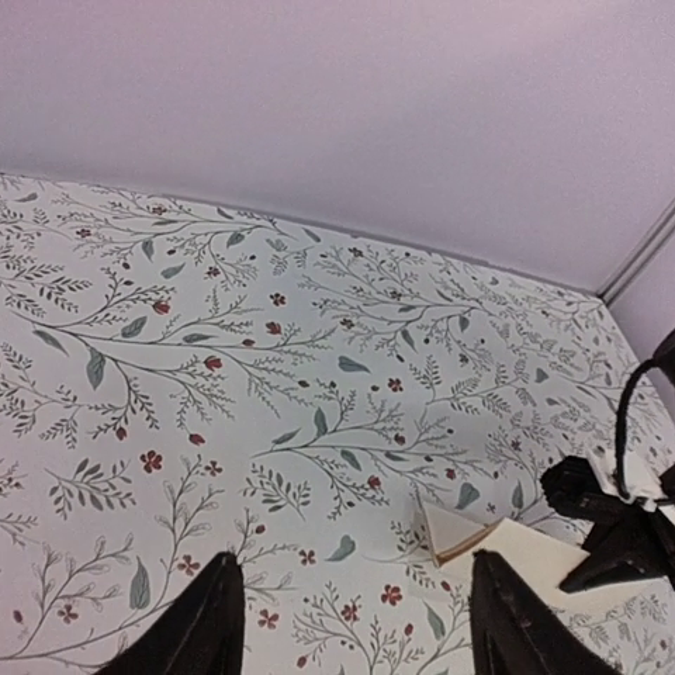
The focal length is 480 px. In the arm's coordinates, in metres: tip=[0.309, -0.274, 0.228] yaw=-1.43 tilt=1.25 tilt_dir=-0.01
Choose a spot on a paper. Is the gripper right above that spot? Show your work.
Paper: pixel (539, 556)
Going straight down, the gripper lands at: (210, 650)
Offset right in the image: about 0.198 m
Offset up in the image: about 0.062 m
Image right, in the arm's axes = (cos(yaw), sin(yaw)) = (cos(-1.43), sin(-1.43)) = (0.140, -0.990)
Image up, in the arm's axes = (-sin(yaw), cos(yaw)) = (0.990, 0.140)
Move = offset right * image right + offset up * image up = 0.198 * (0.140, -0.990) + 0.062 * (0.990, 0.140) = (0.089, -0.187) m
New position = tip + move = (0.309, -0.274) + (0.089, -0.187) = (0.398, -0.461) m
Length of the move = sqrt(0.089^2 + (-0.187)^2) = 0.207 m
Lined up (within 0.02 m)? 0.207 >= 0.02, so no
